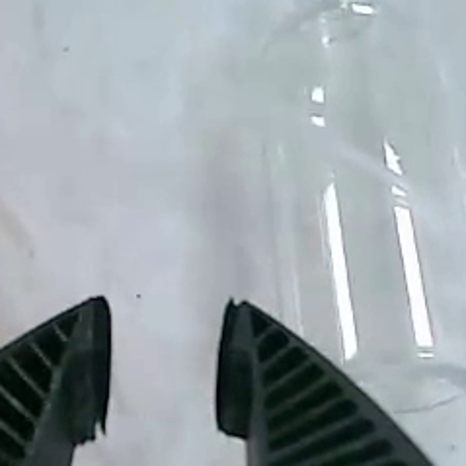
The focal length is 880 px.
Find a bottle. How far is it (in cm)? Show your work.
Location: (375, 262)
Edges: (269, 202), (457, 166)
Size in pixels = √((457 − 269)² + (202 − 166)²) = 191 px
Physical size ≈ 5.4 cm
Depth = focal length × physical size / size in pixels = 880 × 5.4 / 191 = 24.9 cm
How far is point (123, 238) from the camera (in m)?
0.234
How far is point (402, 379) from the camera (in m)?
0.216
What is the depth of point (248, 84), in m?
0.261
